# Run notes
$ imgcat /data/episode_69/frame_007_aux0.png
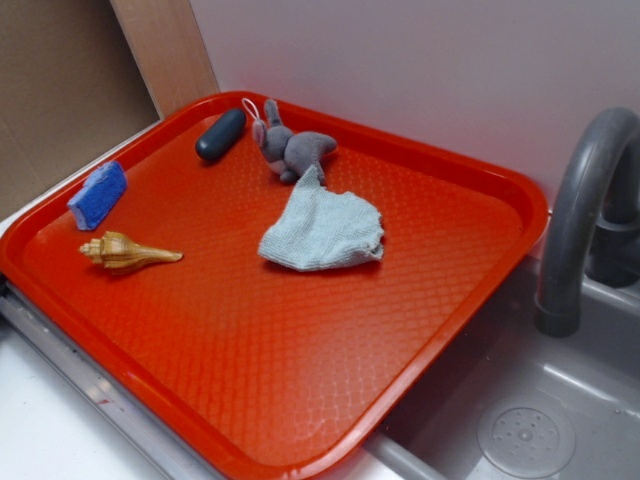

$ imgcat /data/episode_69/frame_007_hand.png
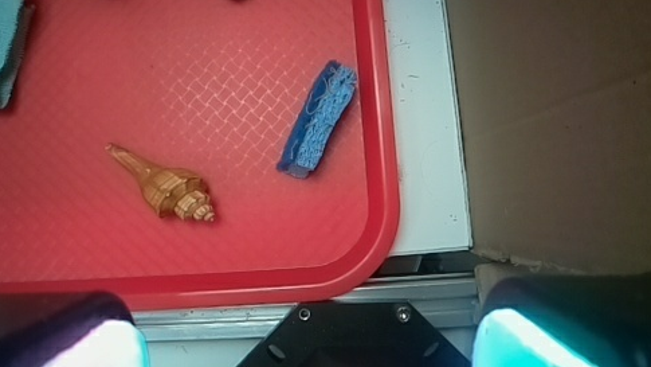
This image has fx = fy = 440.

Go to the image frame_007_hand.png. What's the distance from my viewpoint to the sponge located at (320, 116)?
30 cm
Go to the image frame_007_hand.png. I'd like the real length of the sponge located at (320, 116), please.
8 cm
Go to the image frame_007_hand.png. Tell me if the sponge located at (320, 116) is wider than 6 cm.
No
